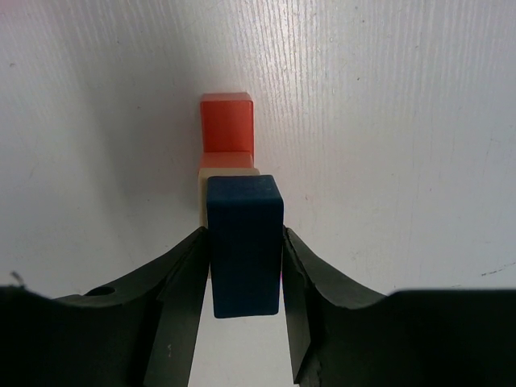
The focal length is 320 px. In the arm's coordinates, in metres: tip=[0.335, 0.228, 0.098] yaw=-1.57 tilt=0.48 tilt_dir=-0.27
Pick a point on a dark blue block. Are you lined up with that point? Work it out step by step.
Dark blue block: at (244, 205)
Going straight down, the gripper lands at: (244, 233)
Error right in the image ≈ -0.001 m
Error up in the image ≈ 0.023 m
Image right, in the arm's axes = (cos(yaw), sin(yaw)) = (cos(-1.57), sin(-1.57)) = (0.001, -1.000)
Image up, in the arm's axes = (-sin(yaw), cos(yaw)) = (1.000, 0.001)
Move = error right × image right + error up × image up = -0.001 × (0.001, -1.000) + 0.023 × (1.000, 0.001) = (0.023, 0.001) m
New position = tip + move = (0.335, 0.228) + (0.023, 0.001) = (0.358, 0.229) m
Length of the move = √(0.023² + 0.001²) = 0.023 m
Lined up (within 0.02 m)? 0.023 ≥ 0.02, so no
